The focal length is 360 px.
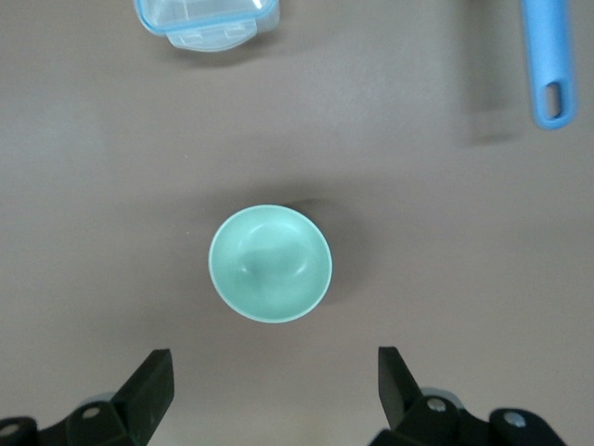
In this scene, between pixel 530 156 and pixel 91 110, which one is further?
pixel 91 110

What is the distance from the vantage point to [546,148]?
387 mm

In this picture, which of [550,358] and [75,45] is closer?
[75,45]

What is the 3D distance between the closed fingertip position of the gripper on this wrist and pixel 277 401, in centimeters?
38.5

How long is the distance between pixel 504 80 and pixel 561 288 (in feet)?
0.828

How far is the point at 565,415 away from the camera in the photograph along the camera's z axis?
1.516ft

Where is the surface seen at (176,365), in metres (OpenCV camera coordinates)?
(-0.171, 0.197, 0.499)

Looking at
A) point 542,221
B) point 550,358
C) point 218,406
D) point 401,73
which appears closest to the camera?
point 401,73

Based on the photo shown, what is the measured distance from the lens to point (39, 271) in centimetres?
48.1

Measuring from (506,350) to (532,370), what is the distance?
0.044 metres

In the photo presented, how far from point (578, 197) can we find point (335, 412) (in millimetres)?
402

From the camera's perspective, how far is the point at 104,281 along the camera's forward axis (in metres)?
0.477

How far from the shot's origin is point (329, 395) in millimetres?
490

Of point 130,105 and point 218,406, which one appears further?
point 218,406

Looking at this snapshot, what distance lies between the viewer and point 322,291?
15.80 inches

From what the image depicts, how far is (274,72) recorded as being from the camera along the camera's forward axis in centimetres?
39.3

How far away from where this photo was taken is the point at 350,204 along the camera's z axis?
425 mm

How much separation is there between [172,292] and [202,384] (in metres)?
0.142

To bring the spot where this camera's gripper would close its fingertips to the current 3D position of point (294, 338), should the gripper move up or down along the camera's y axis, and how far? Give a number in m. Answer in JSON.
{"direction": "down", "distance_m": 0.091}

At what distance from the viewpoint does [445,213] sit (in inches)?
16.36

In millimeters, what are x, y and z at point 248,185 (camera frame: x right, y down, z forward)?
(-61, -47, 430)

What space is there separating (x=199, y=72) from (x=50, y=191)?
0.246m

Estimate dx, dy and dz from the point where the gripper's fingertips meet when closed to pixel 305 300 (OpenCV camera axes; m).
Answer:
(0.018, 0.029, 0.254)

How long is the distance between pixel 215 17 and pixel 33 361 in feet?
1.753

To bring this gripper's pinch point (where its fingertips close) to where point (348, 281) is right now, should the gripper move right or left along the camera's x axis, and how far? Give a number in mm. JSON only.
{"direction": "right", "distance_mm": 72}

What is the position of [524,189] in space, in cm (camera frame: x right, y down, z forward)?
(25.3, -4.0, 39.9)

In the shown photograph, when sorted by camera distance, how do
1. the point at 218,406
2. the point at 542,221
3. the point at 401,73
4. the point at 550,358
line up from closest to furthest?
1. the point at 401,73
2. the point at 542,221
3. the point at 550,358
4. the point at 218,406
